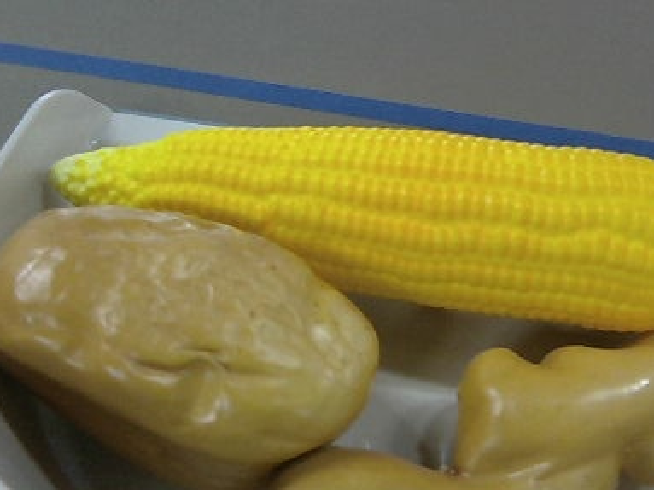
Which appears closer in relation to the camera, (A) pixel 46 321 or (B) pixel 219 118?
(A) pixel 46 321

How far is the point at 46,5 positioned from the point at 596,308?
241 mm

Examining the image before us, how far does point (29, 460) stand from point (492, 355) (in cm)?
11.5

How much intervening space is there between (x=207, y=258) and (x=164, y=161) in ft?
0.130

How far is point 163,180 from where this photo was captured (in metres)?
0.205

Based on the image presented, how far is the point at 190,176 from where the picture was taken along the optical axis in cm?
20.3

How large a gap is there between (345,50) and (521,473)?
181 millimetres

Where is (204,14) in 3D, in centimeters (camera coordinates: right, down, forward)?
(-4.8, -9.1, 31.5)

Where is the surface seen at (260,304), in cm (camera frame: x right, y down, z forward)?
(-1.4, 1.3, 17.4)

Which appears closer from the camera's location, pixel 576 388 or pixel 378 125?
pixel 576 388

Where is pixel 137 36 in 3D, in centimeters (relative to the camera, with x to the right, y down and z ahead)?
(-7.2, -8.0, 30.8)

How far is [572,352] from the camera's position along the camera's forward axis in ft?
0.648

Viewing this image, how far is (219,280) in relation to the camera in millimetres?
176

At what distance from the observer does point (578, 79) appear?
0.968 ft

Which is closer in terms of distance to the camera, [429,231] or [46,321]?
[46,321]

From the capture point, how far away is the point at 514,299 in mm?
200

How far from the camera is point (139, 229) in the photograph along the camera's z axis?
0.606 feet

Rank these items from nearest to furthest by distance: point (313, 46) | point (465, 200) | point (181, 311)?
point (181, 311) < point (465, 200) < point (313, 46)

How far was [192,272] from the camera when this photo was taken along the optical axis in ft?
0.580

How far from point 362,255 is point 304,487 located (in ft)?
0.190

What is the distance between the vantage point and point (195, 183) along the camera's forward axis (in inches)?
7.99

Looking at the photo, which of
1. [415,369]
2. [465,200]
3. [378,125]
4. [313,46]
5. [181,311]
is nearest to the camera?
[181,311]

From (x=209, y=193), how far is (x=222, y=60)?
0.114 meters
